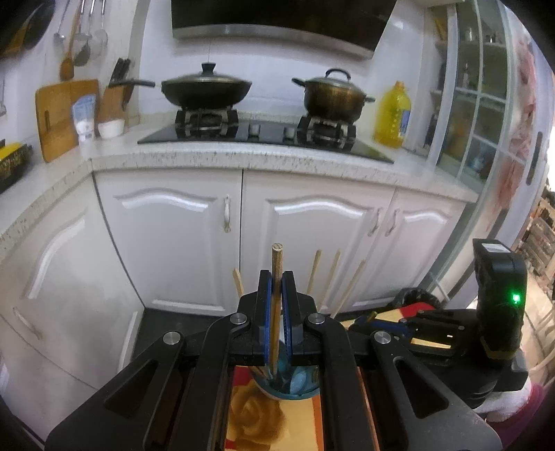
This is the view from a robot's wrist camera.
(1) Any idea how far pixel (231, 280) is from pixel (296, 60) (meters)?
Solution: 0.998
(2) At what distance from the camera does pixel (433, 162) appear (meters)?
Solution: 0.849
(3) Let me know the depth of pixel (105, 157). I need it in meters.
Solution: 0.402
(4) Depth reading at pixel (286, 313) (meters)?
Solution: 0.089
(5) dist pixel (286, 313) to pixel (287, 78) (meters)?
Solution: 1.043
(6) Give the range difference of pixel (287, 78) relative to pixel (275, 175). I need it in meters.
Solution: 0.315
